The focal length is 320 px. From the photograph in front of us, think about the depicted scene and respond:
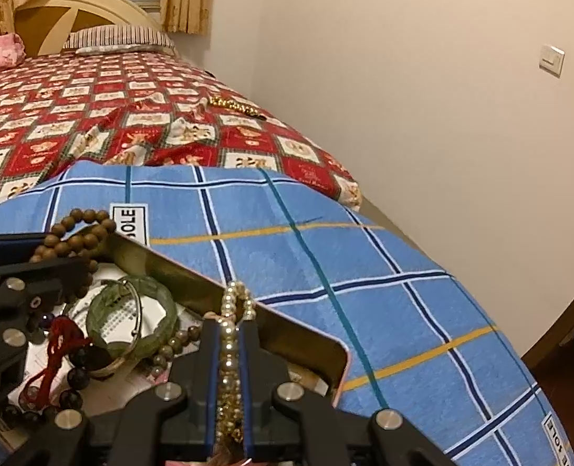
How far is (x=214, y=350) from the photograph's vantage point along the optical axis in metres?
0.096

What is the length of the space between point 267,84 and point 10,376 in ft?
7.739

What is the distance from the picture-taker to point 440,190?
46.60 inches

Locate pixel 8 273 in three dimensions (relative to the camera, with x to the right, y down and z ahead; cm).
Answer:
(-9.8, 1.4, 8.2)

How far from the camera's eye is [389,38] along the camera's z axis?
3.974 feet

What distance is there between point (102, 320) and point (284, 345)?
0.408 ft

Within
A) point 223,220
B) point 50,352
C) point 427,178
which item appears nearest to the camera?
point 50,352

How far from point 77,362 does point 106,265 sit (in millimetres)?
96

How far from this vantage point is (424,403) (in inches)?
7.55

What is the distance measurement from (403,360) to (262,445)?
187 mm

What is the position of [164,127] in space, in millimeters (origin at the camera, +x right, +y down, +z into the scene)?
(-190, -172, 471)

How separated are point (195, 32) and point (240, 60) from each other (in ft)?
1.517

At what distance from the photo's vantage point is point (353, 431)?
0.068 metres

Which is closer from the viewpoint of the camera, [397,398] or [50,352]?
[50,352]

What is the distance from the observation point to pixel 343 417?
7.2 cm

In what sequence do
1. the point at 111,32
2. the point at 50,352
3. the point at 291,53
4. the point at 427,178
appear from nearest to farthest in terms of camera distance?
the point at 50,352 → the point at 427,178 → the point at 111,32 → the point at 291,53

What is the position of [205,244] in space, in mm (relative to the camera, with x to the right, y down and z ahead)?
(-71, 10, 275)

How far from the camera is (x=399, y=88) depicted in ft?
4.097

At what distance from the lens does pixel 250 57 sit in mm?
2225

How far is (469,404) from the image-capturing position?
0.629 ft

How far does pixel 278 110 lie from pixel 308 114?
1.138ft

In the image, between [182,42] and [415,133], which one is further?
[182,42]

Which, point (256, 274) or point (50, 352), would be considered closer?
point (50, 352)
